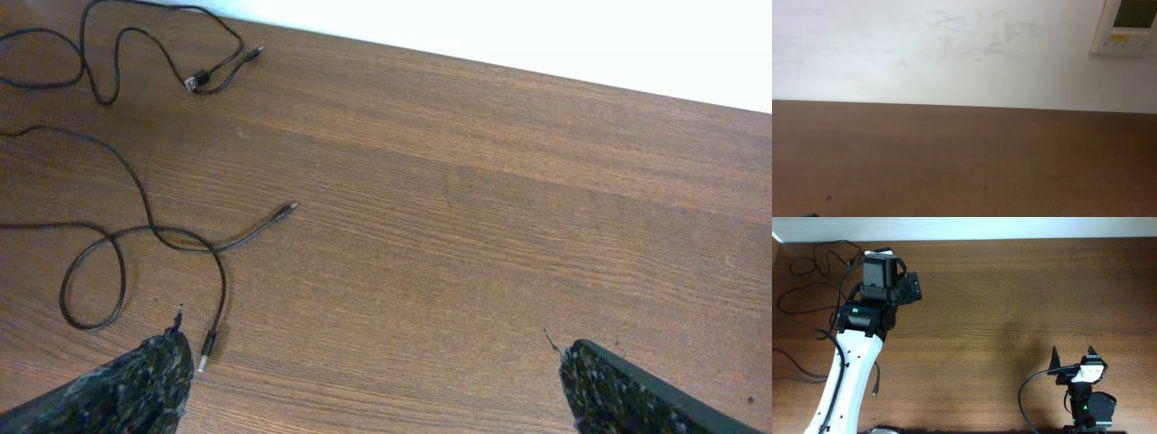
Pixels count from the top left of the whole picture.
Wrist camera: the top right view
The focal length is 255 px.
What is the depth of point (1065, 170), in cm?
41.4
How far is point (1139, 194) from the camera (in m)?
0.370
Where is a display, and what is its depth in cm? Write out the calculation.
Pixel: (1142, 24)
Edges: (1117, 12), (1155, 14)
Span in pixels = √((1155 - 1117)² + (14 - 12)²) = 38 px
True span ≈ 8.0 cm
Depth = focal length × true span / span in pixels = 255 × 8.0 / 38 = 53.7 cm
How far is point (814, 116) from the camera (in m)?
0.546
